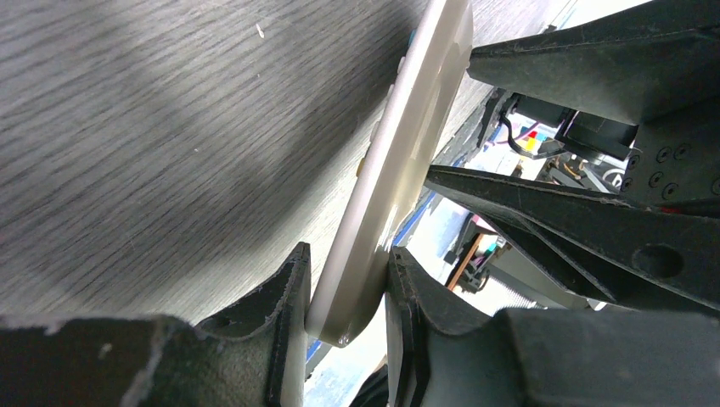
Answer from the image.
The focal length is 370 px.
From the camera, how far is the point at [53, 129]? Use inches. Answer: ~2.5 in
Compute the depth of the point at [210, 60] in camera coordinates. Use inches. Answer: ~3.2 in
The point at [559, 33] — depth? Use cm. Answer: ~12.4 cm
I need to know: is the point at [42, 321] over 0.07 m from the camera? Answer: No
